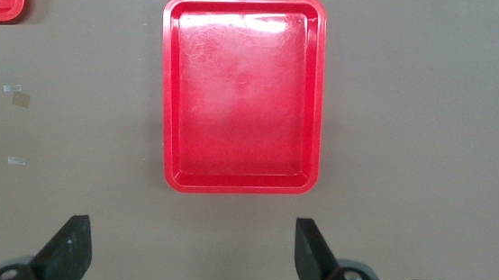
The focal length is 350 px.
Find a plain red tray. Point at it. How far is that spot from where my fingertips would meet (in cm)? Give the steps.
Where the fingertips would meet: pixel (196, 225), depth ≈ 16.4 cm
Plain red tray: pixel (244, 56), depth ≈ 59.7 cm
Ahead = object depth − fingertip depth = 59.7 − 16.4 = 43.3 cm
Right of the fingertips ≈ 5.4 cm
Down from the fingertips ≈ -13.2 cm
Distance = √(ahead² + right² + down²) = √(43.3² + 5.4² + (-13.2)²) = 45.6 cm
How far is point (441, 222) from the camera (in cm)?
63.5
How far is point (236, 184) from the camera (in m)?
0.60
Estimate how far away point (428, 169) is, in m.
0.62
